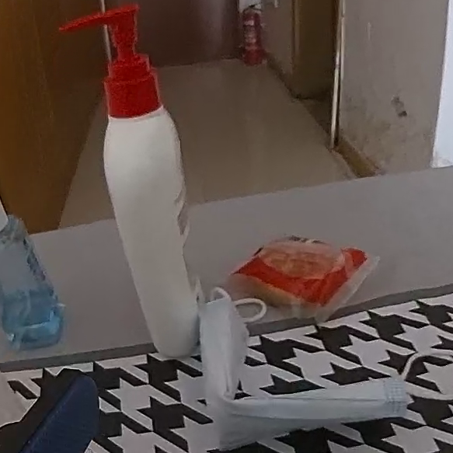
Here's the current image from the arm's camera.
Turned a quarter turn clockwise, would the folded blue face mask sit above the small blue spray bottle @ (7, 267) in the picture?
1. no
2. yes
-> 1
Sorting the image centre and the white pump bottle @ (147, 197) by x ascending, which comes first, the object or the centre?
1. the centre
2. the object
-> 2
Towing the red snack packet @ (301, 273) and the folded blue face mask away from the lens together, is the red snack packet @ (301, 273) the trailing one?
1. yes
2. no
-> 2
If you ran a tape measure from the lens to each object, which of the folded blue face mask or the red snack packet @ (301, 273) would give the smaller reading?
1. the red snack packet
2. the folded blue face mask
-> 2
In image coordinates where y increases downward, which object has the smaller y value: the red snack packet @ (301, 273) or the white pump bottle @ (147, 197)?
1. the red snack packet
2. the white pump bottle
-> 2
